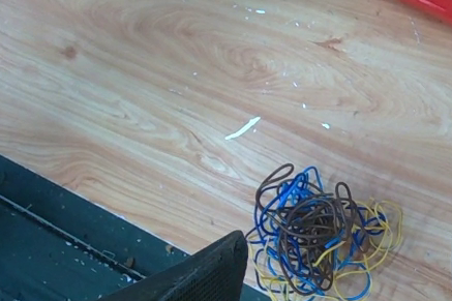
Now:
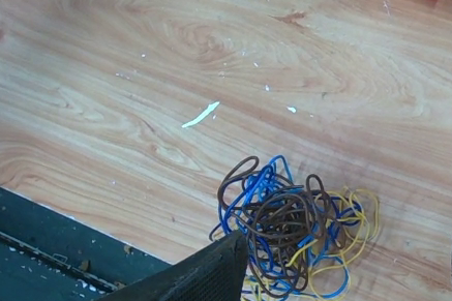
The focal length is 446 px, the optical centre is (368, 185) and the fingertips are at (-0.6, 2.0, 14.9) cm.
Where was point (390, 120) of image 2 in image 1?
[416, 138]
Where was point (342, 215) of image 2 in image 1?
[368, 224]
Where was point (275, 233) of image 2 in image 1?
[304, 235]
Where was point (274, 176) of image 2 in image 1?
[306, 184]
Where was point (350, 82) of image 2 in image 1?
[380, 102]
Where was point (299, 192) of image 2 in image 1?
[329, 199]
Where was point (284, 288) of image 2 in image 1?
[311, 288]
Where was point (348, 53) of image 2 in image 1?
[379, 76]
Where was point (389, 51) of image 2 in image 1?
[417, 75]
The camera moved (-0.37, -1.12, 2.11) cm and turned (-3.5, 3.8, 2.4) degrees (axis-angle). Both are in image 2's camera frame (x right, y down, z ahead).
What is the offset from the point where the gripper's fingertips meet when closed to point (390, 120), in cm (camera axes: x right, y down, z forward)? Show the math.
In image 1: (416, 138)
Lens distortion: small
Corrected for the turn = (416, 138) rotated by (3.5, -3.8, -2.4) degrees = (384, 109)
Shift in y = 109 − 120 = -11 px
Pixels from centre = 109 − 185 = -76 px
Depth = (focal length × move down − pixels from centre × move ahead) ÷ shift = (446 × (-1.12) − (-76) × 2.11) ÷ (-11) = (-499.52 − (-160.36)) ÷ (-11) = -339.16 ÷ (-11) = 30.8 cm
Right of the camera = (x − centre x) × depth ÷ focal length = (390 − 368) × 30.8 ÷ 446 = 1.5 cm
Down from the camera = (y − centre y) × depth ÷ focal length = (120 − 185) × 30.8 ÷ 446 = -4.5 cm
From the fingertips = (right, down, depth) − fingertips = (1.5, -4.5, 30.8) − (-0.6, 2.0, 14.9) = (2.1, -6.5, 15.9) cm
Between the fingers? no
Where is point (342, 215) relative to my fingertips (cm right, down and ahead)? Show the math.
In image 1: (368, 224)
Lens distortion: small
Corrected for the turn = (368, 224) rotated by (3.5, -3.8, -2.4) degrees = (339, 197)
Shift in y = 197 − 215 = -18 px
Pixels from centre = 197 − 185 = 12 px
Depth = (focal length × move down − pixels from centre × move ahead) ÷ shift = (446 × (-1.12) − 12 × 2.11) ÷ (-18) = (-499.52 − 25.32) ÷ (-18) = -524.84 ÷ (-18) = 29.2 cm
Right of the camera = (x − centre x) × depth ÷ focal length = (342 − 368) × 29.2 ÷ 446 = -1.7 cm
Down from the camera = (y − centre y) × depth ÷ focal length = (215 − 185) × 29.2 ÷ 446 = 2.0 cm
From the fingertips = (right, down, depth) − fingertips = (-1.7, 2.0, 29.2) − (-0.6, 2.0, 14.9) = (-1.1, 0.0, 14.3) cm
Between the fingers? no
